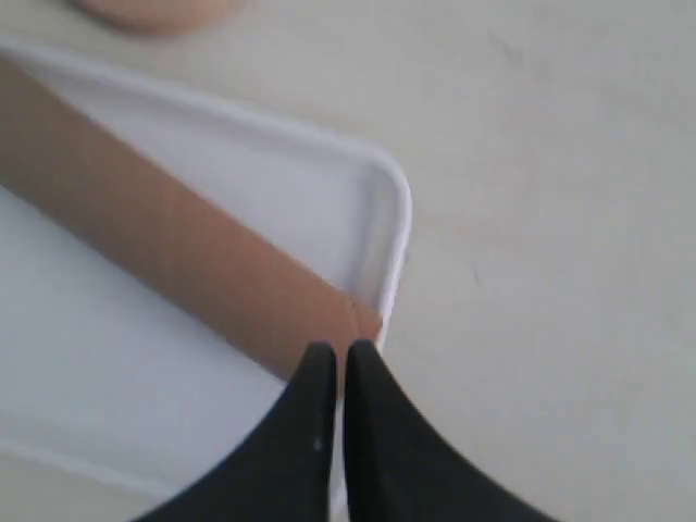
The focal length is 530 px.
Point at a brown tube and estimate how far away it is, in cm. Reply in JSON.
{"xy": [191, 252], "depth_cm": 24.4}
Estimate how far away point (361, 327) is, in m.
0.250
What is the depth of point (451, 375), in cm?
29.4
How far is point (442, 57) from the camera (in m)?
0.288
